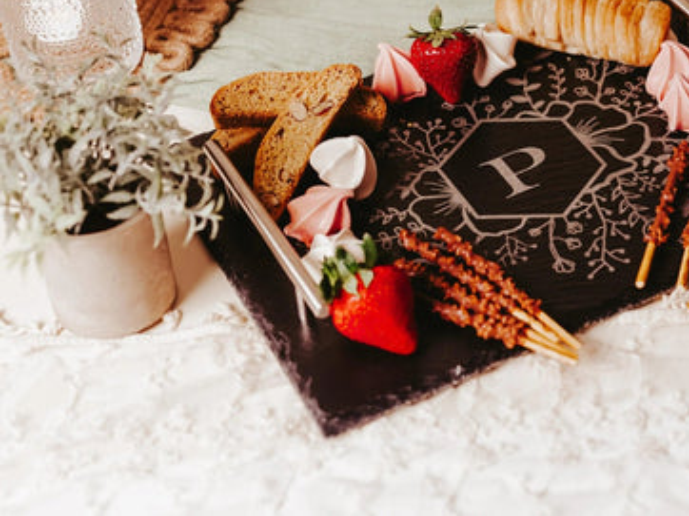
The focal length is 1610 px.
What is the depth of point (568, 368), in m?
0.879
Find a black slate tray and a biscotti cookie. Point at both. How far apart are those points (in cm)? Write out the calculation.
Black slate tray: pixel (528, 218), depth ≈ 95.6 cm
Biscotti cookie: pixel (278, 96), depth ≈ 99.7 cm
Offset across the image ≈ 17.1 cm
Depth offset = 99.7 − 95.6 = 4.1 cm
Distance = √(offset across the image² + depth offset²) = √(17.1² + 4.1²) = 17.6 cm
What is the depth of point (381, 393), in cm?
86.0
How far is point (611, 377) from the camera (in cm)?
87.6
